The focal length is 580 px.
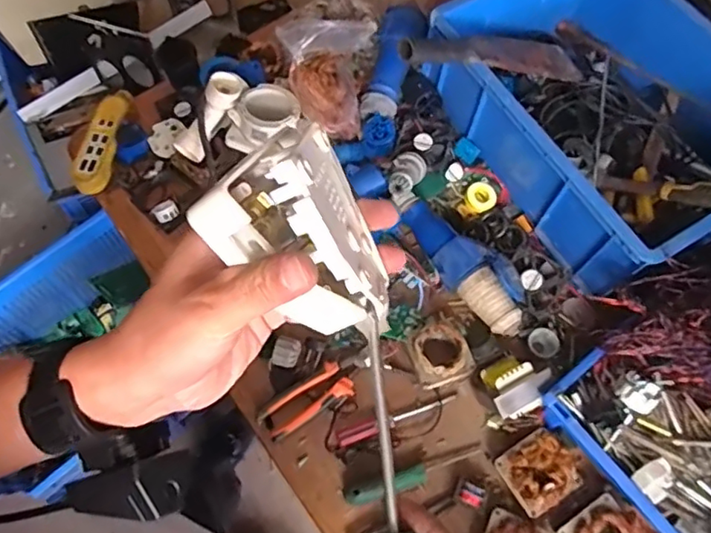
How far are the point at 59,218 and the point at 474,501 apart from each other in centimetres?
143.5

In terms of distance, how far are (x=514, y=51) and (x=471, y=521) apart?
67.0cm

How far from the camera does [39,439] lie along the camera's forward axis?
279mm

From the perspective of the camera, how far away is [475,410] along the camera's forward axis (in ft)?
2.709

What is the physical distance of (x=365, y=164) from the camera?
93.9 cm

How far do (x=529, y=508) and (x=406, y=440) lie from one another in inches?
6.84

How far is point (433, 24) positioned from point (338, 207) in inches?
26.66

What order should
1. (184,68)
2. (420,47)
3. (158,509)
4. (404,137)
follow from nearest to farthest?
(158,509), (420,47), (404,137), (184,68)

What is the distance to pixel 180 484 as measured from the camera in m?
0.298

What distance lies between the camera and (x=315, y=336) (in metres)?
0.834

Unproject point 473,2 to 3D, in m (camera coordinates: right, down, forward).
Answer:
(0.180, -0.405, 0.879)

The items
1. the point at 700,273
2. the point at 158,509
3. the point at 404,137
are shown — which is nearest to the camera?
the point at 158,509

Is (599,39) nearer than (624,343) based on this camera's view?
No

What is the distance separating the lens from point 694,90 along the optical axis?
975 millimetres

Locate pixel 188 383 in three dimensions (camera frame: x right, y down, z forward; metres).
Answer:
(-0.079, 0.055, 0.275)

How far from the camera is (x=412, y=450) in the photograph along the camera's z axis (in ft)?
2.636

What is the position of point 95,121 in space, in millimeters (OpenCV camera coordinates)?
(-431, -241, 945)

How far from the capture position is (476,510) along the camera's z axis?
0.770 meters

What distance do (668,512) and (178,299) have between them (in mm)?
710

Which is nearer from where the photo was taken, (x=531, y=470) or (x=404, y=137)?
(x=531, y=470)

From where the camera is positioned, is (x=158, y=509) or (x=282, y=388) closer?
(x=158, y=509)

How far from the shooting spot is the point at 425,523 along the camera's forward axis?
24.3 centimetres

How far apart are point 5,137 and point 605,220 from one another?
177.3cm
